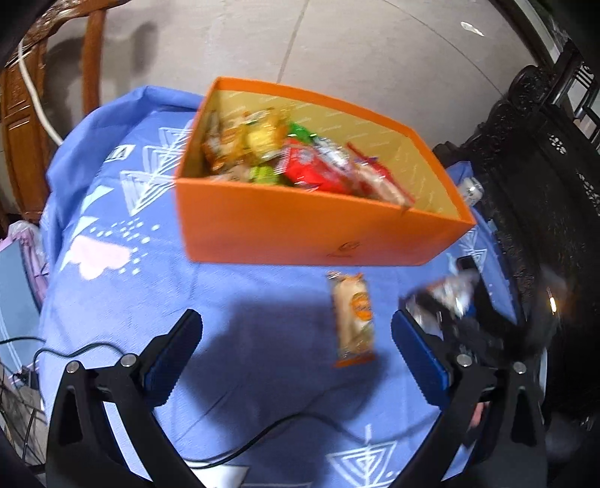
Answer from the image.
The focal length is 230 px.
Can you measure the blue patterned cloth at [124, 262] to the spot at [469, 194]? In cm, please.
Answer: 64.1
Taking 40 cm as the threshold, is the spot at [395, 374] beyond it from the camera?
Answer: no
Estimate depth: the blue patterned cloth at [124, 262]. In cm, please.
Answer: 19.7
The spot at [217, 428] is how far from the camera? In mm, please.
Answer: 149
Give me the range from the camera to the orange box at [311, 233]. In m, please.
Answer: 0.198
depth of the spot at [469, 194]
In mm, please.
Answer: 415
